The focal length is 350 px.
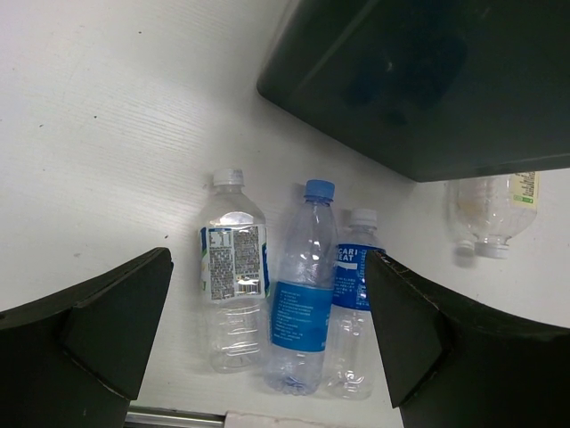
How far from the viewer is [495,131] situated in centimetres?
28.5

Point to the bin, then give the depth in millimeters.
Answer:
(427, 90), 268 millimeters

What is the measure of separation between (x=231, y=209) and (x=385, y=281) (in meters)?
0.230

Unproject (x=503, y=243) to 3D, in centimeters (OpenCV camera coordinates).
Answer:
(29.9, 3.5, 45.8)

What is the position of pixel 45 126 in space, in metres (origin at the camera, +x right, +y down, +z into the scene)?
(-0.225, -0.088, 0.335)

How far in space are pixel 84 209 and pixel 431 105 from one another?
33.4cm

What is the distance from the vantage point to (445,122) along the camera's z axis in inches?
11.88

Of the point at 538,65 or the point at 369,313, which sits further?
the point at 369,313

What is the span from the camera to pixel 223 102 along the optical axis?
1.293ft

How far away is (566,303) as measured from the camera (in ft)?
1.880

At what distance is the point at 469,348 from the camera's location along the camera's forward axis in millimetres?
68

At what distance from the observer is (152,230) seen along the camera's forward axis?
364mm

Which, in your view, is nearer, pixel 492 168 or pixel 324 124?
pixel 492 168

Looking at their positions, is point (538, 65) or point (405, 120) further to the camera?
point (405, 120)

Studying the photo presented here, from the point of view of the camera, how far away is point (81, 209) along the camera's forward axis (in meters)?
0.343

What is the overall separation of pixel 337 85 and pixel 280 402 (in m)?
0.350

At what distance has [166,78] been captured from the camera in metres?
0.374

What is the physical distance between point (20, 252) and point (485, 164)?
1.505ft
